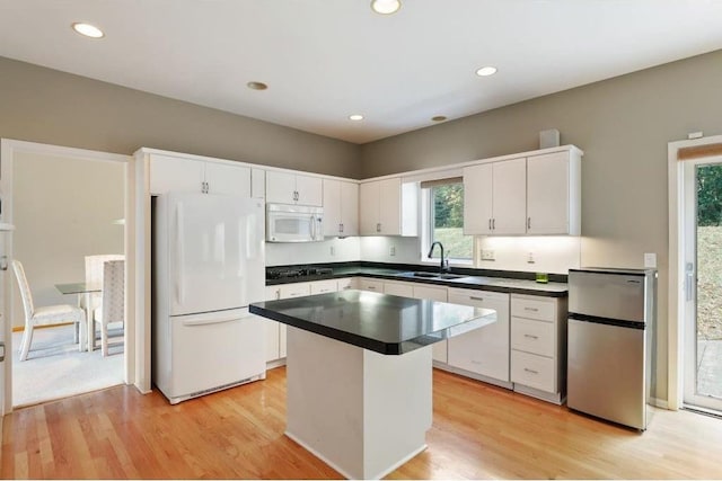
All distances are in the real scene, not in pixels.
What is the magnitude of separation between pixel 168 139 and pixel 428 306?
9.76 ft

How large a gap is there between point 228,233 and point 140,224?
769 millimetres

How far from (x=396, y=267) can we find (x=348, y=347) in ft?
9.53

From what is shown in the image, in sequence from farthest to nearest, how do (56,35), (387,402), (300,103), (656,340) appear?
(300,103)
(656,340)
(56,35)
(387,402)

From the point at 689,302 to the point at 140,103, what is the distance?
494 centimetres

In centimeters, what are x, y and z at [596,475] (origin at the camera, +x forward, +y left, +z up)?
(204, -131, -131)

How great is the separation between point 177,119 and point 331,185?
1787mm

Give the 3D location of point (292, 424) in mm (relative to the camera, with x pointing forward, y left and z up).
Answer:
(2416, 450, -1211)

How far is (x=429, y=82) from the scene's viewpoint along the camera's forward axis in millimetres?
3219

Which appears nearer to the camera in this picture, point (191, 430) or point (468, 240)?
point (191, 430)

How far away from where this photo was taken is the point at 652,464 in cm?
215

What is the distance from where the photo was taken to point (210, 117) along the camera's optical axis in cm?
384

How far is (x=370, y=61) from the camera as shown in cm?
283

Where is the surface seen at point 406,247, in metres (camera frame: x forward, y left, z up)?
(4.72, -0.59, -0.09)

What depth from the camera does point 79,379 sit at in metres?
3.46

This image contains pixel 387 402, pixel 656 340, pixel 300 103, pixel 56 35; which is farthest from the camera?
pixel 300 103

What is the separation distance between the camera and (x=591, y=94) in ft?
10.6

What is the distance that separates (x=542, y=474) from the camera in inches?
81.0

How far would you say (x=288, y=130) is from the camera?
14.8ft

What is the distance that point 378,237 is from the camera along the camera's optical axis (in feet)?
16.5

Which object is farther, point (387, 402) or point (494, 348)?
point (494, 348)

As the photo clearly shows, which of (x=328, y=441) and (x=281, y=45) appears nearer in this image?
(x=328, y=441)

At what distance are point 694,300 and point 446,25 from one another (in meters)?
2.80
